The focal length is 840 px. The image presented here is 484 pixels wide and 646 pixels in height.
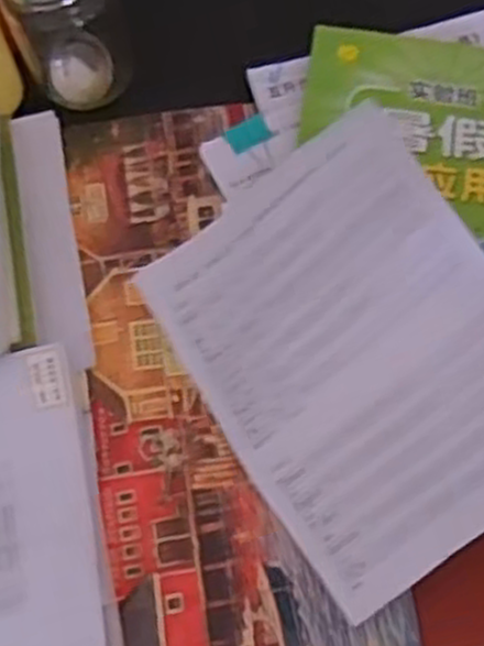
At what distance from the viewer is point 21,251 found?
62.2 cm

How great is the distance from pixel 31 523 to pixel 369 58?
0.42 m

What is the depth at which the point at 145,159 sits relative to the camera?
67.1 cm

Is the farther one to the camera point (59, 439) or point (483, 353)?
point (59, 439)

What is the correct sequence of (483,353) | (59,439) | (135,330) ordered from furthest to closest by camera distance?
(135,330) > (59,439) > (483,353)

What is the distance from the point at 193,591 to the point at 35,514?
0.11 metres

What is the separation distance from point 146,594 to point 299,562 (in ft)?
0.33

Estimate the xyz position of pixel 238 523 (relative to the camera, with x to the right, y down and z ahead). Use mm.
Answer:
(-3, 135, 556)

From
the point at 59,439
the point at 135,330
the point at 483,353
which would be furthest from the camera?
the point at 135,330

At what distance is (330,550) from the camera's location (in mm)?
529

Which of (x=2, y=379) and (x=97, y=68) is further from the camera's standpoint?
(x=97, y=68)

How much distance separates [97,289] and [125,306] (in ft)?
0.08

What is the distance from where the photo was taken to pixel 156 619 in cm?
53.5

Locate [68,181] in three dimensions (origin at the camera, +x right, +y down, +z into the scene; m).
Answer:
(-0.127, -0.103, 0.663)

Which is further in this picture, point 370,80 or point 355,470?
point 370,80

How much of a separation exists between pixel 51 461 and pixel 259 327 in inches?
6.40

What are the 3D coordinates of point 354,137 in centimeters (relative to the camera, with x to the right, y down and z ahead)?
(7.8, -12.5, 58.7)

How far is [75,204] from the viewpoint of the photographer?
65.6cm

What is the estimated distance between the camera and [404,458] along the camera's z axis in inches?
20.48

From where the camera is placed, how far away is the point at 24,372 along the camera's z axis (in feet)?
1.88

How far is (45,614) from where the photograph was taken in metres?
0.52

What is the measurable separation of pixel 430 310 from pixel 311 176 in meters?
0.14

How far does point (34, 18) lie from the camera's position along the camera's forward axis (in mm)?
623
